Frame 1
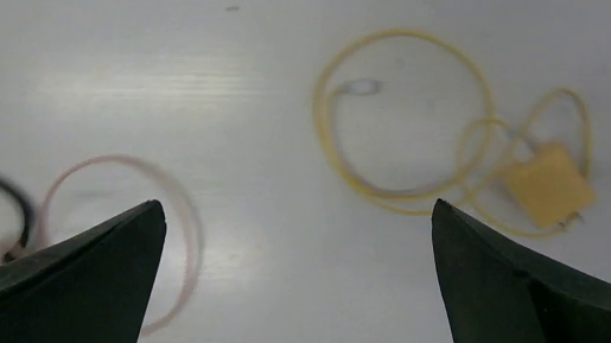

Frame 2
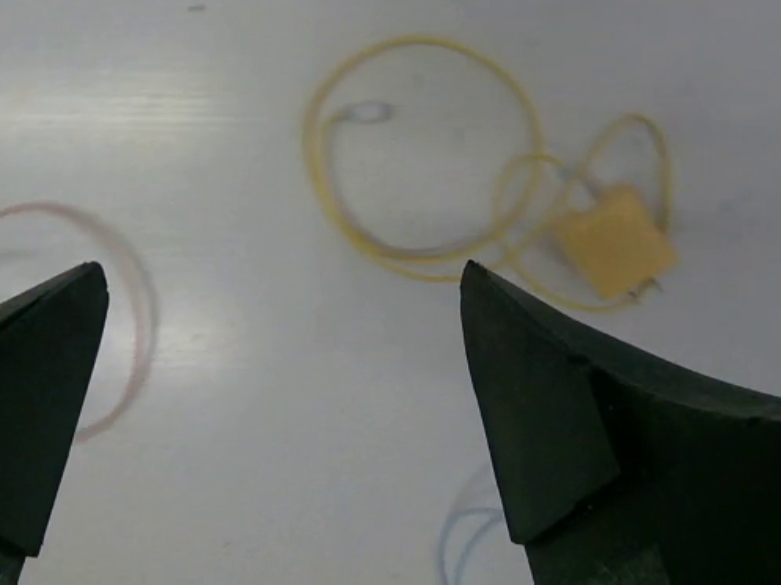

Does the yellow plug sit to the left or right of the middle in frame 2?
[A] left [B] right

B

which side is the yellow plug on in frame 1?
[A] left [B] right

B

